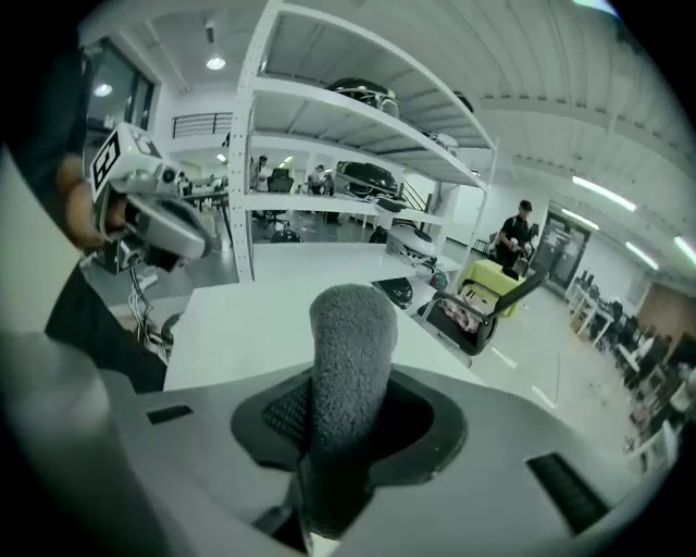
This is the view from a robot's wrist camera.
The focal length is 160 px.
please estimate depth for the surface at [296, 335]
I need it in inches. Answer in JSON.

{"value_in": 14.0}

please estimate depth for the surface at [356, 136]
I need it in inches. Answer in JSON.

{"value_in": 32.9}

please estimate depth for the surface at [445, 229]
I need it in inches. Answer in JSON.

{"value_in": 71.3}

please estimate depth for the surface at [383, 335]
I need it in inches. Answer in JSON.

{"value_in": 2.9}

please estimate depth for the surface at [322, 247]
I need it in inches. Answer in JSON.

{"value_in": 48.1}

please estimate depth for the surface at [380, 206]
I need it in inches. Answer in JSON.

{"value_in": 28.3}

